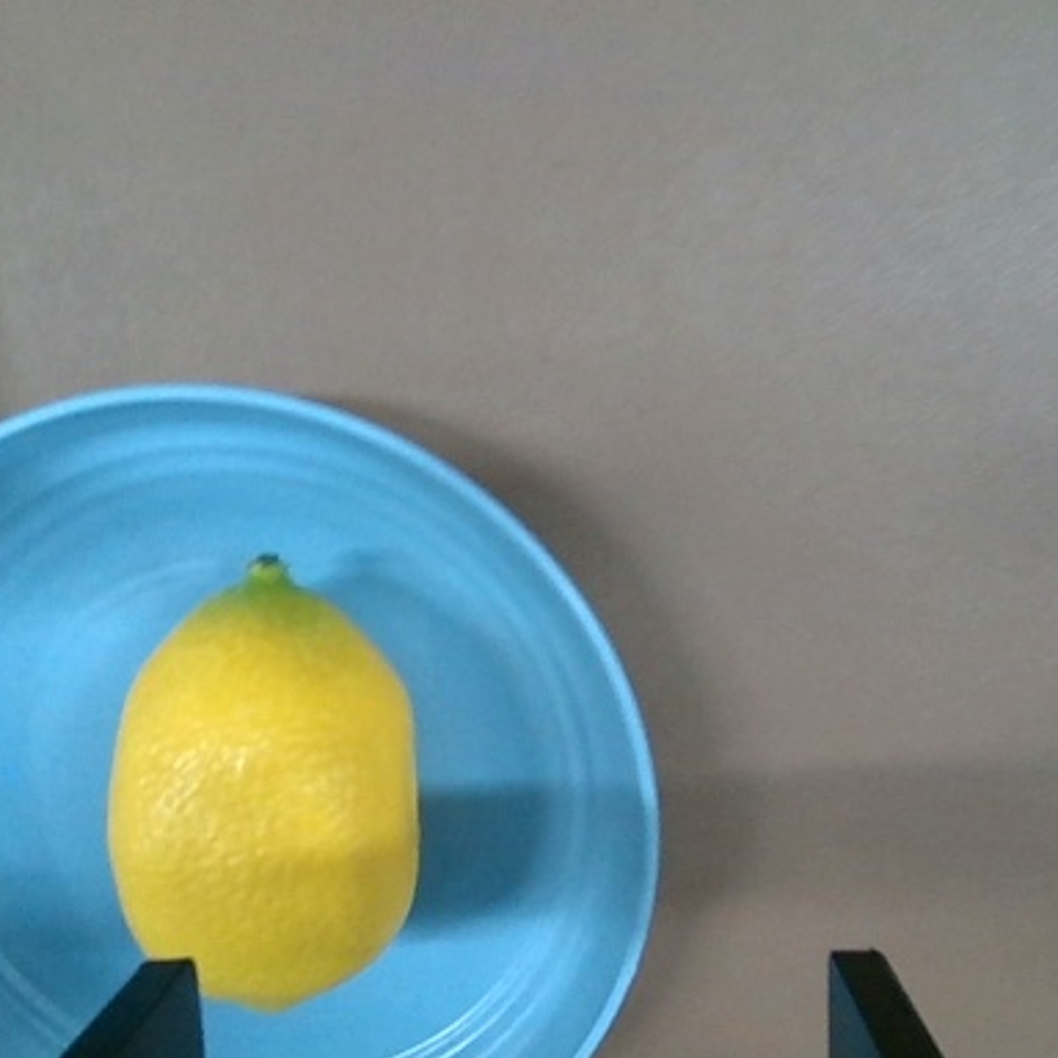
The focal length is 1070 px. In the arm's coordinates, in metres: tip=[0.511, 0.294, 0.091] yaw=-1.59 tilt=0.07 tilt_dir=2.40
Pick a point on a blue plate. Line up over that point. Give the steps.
Blue plate: at (524, 717)
Spot straight below the gripper: (554, 780)
Gap right in the picture ≈ -0.006 m
Gap up in the picture ≈ 0.015 m
Picture right, in the arm's axes = (cos(yaw), sin(yaw)) = (cos(-1.59), sin(-1.59)) = (-0.019, -1.000)
Picture up, in the arm's axes = (-sin(yaw), cos(yaw)) = (1.000, -0.019)
Move = gap right × picture right + gap up × picture up = -0.006 × (-0.019, -1.000) + 0.015 × (1.000, -0.019) = (0.015, 0.006) m
Target = tip + move = (0.511, 0.294) + (0.015, 0.006) = (0.526, 0.300) m
Distance to move = √(0.015² + 0.006²) = 0.016 m
Lined up already (within 0.02 m)? 0.016 < 0.02, so yes
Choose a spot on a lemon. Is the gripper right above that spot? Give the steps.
Lemon: at (265, 781)
Spot straight below the gripper: (554, 780)
Gap right in the picture ≈ -0.050 m
Gap up in the picture ≈ 0.017 m
Picture right, in the arm's axes = (cos(yaw), sin(yaw)) = (cos(-1.59), sin(-1.59)) = (-0.019, -1.000)
Picture up, in the arm's axes = (-sin(yaw), cos(yaw)) = (1.000, -0.019)
Move = gap right × picture right + gap up × picture up = -0.050 × (-0.019, -1.000) + 0.017 × (1.000, -0.019) = (0.018, 0.050) m
Target = tip + move = (0.511, 0.294) + (0.018, 0.050) = (0.529, 0.344) m
Distance to move = √(0.018² + 0.050²) = 0.053 m
Lined up (within 0.02 m)? 0.053 ≥ 0.02, so no
